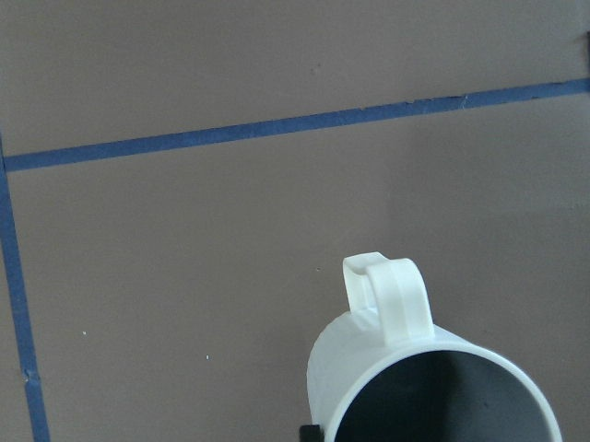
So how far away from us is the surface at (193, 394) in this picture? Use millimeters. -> 274
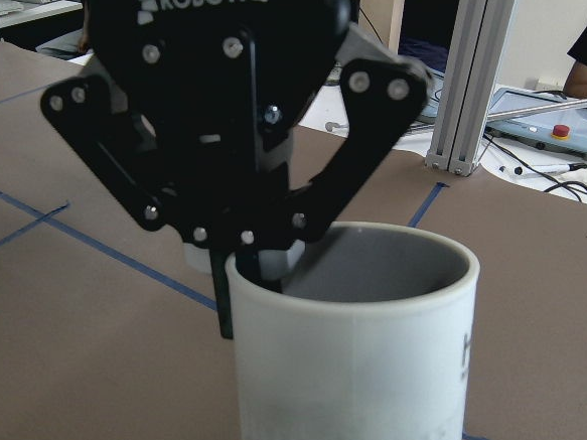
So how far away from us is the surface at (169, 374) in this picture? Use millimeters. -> 403
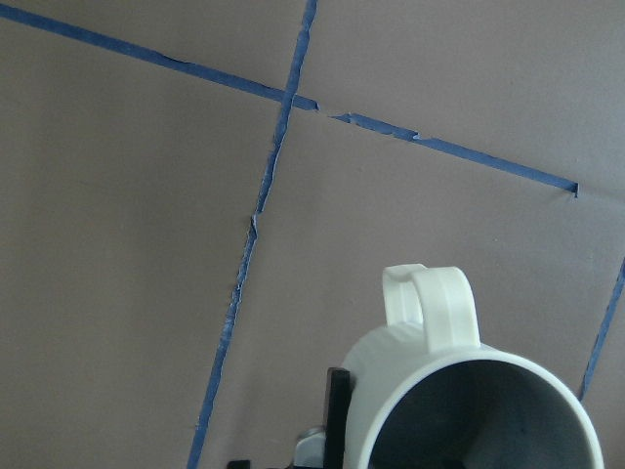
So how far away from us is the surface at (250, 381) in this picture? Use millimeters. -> 426
